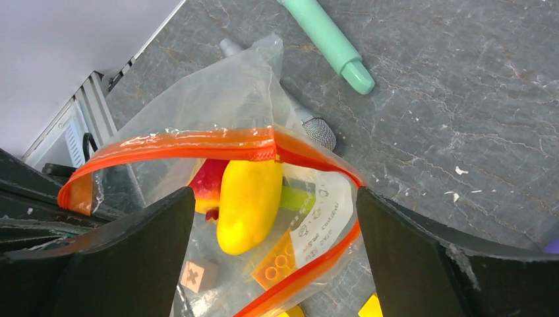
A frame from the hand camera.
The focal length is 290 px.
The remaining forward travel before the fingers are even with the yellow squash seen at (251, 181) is 0.07 meters.
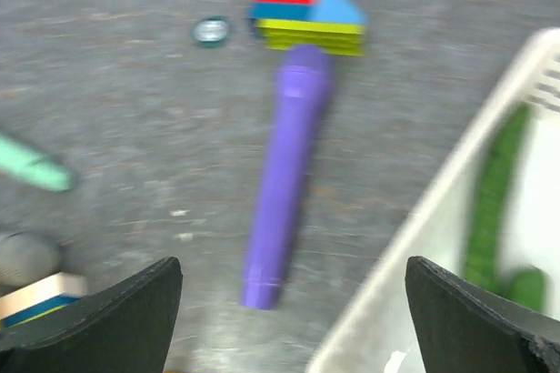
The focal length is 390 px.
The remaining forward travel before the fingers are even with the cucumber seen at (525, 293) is 0.05 meters.
